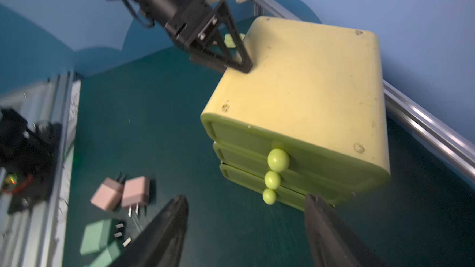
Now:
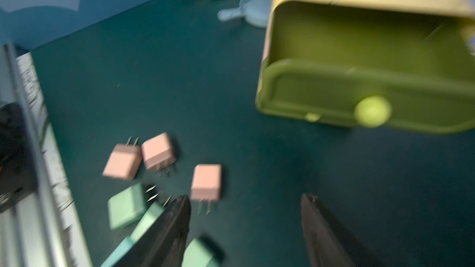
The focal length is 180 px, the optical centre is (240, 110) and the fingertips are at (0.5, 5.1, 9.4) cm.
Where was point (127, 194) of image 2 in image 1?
[99, 226]
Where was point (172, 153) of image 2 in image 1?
[143, 197]
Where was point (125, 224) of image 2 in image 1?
[90, 253]
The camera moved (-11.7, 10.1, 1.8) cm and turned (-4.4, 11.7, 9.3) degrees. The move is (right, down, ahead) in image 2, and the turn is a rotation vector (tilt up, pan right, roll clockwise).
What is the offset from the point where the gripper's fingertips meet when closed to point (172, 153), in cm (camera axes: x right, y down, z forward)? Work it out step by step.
Match in image 1: (143, 197)
Lens distortion: small
Corrected for the turn = (143, 197) rotated by (4.4, -11.7, -9.3) degrees = (111, 210)
Parallax in x = 111 - 172 = -61 px
Pixels from centre = 111 - 240 = -129 px
Depth = (focal length * move right - pixels from centre * move ahead) / parallax = (180 * (-11.7) - (-129) * 1.8) / (-61) = (-2106 - (-232.2)) / (-61) = -1873.8 / (-61) = 30.7 cm
Right of the camera ≈ -11.7 cm
Down from the camera ≈ 7.0 cm
Offset = (right, down, depth) - fingertips = (-11.7, 7.0, 30.7) - (0.5, 5.1, 9.4) = (-12.2, 1.9, 21.3) cm
Between the fingers? no
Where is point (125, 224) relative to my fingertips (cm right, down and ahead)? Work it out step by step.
Match in image 1: (90, 253)
Lens distortion: small
Corrected for the turn = (90, 253) rotated by (4.4, -11.7, -9.3) degrees = (59, 285)
Parallax in x = 59 - 125 = -66 px
Pixels from centre = 59 - 240 = -181 px
Depth = (focal length * move right - pixels from centre * move ahead) / parallax = (180 * (-11.7) - (-181) * 1.8) / (-66) = (-2106 - (-325.8)) / (-66) = -1780.2 / (-66) = 27.0 cm
Right of the camera ≈ -17.3 cm
Down from the camera ≈ 16.1 cm
Offset = (right, down, depth) - fingertips = (-17.3, 16.1, 27.0) - (0.5, 5.1, 9.4) = (-17.8, 11.0, 17.6) cm
Between the fingers? no
